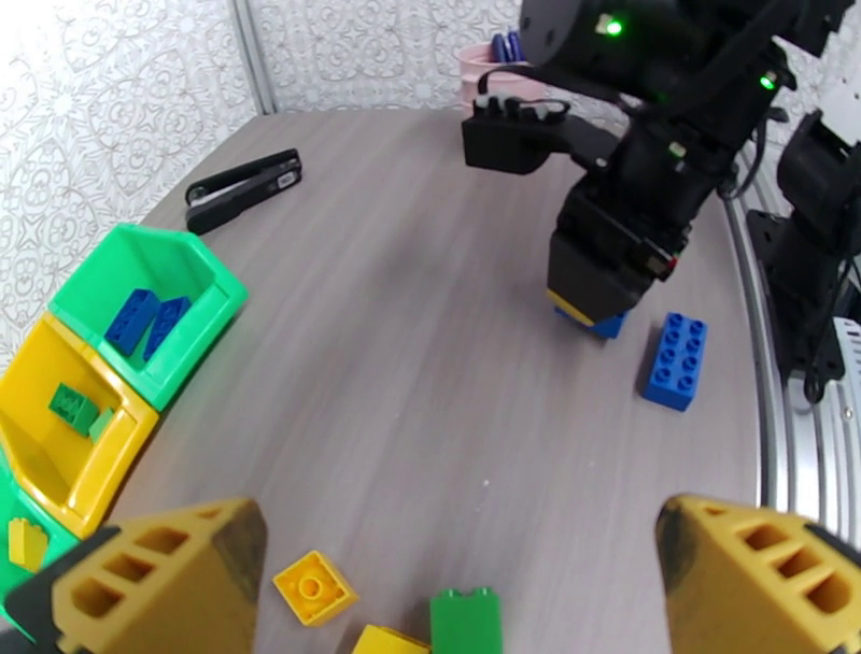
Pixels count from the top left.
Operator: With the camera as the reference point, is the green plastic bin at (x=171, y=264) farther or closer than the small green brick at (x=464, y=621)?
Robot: farther
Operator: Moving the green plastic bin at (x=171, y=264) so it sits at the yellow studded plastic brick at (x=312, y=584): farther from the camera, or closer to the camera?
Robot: closer
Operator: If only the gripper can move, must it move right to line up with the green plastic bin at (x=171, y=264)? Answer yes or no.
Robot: No
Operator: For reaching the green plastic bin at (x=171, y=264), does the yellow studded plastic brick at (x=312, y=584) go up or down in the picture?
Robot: up
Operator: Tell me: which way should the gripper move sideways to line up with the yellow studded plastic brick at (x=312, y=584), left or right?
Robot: left
